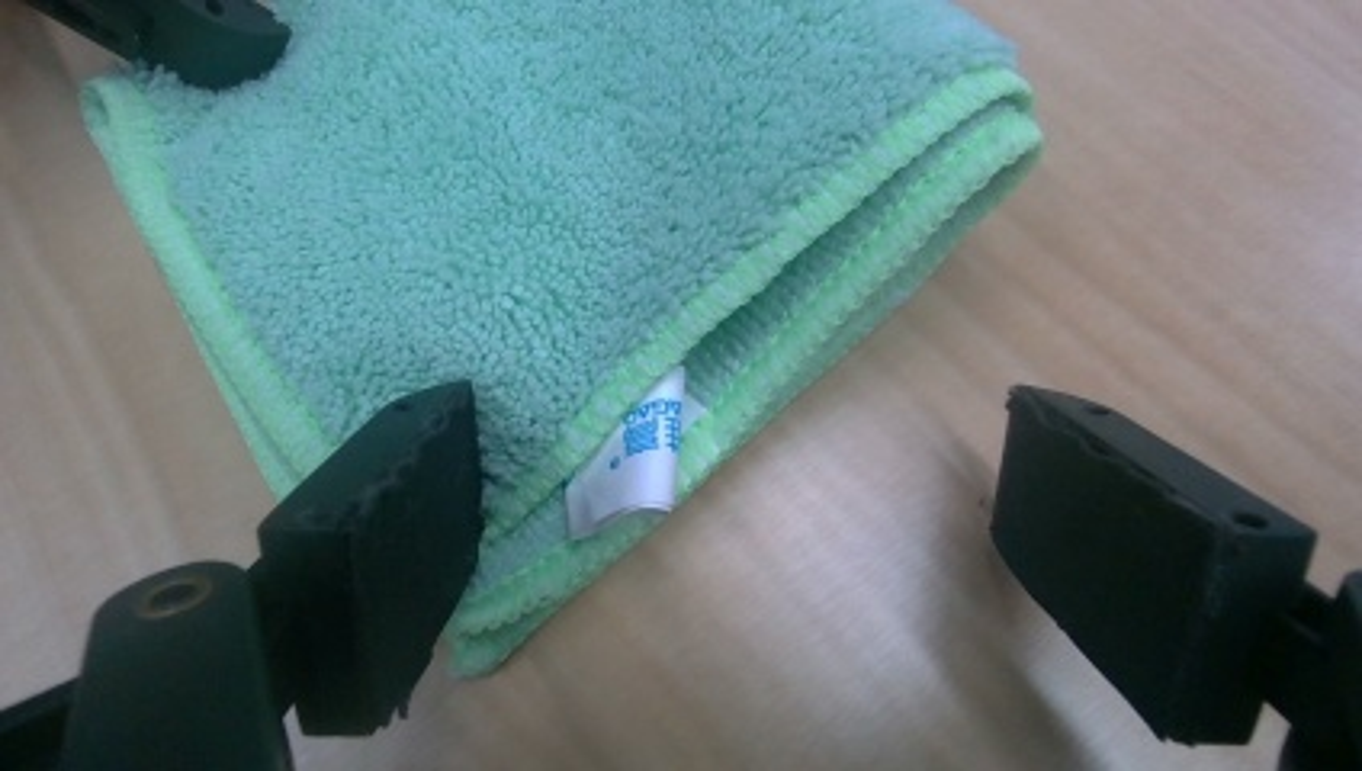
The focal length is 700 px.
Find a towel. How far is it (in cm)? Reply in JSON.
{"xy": [550, 200], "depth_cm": 9.9}
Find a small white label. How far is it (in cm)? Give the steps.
Position in the image: (621, 486)
Endpoints: (588, 534), (696, 402)
Size in pixels = sqrt((696 - 588)**2 + (534 - 402)**2) = 171 px
True size ~ 2.2 cm
Distance from the camera = focal length * true size / size in pixels = 700 * 2.2 / 171 = 9.0 cm
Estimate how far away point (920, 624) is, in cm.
9.8
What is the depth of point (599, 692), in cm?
9.6
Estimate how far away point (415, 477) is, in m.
0.072
